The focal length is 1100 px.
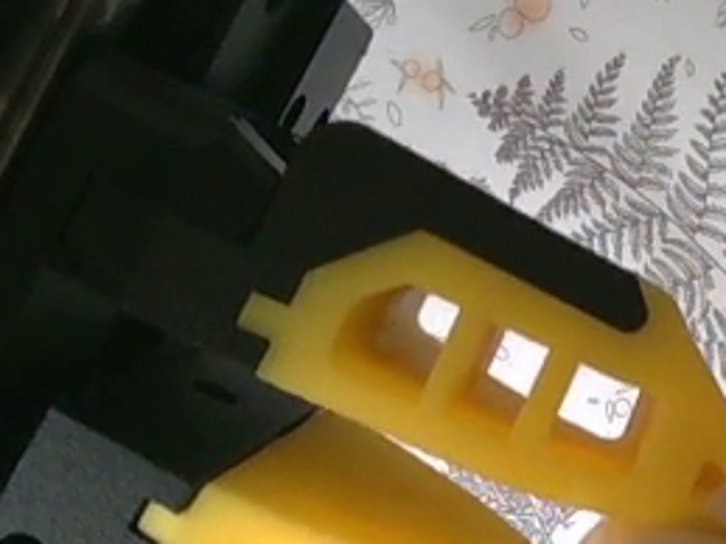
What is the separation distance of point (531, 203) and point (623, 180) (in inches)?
1.27

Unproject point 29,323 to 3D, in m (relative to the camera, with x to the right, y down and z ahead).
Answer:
(-0.032, 0.005, 0.112)

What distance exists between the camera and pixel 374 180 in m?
0.11

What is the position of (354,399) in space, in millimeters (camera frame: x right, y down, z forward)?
(-1, 13, 111)

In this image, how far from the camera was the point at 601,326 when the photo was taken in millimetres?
107

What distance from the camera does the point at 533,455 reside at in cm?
11.2

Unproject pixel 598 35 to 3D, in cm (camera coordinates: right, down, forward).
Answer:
(7.8, -7.8, 35.7)

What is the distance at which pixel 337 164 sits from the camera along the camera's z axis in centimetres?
10.8

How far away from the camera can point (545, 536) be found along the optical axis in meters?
0.36

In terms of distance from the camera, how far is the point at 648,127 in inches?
13.75

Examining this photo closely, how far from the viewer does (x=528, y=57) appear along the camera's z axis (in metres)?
0.37

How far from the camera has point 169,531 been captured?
117 mm

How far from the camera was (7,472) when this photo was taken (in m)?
0.12

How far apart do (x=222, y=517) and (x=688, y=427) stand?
49mm
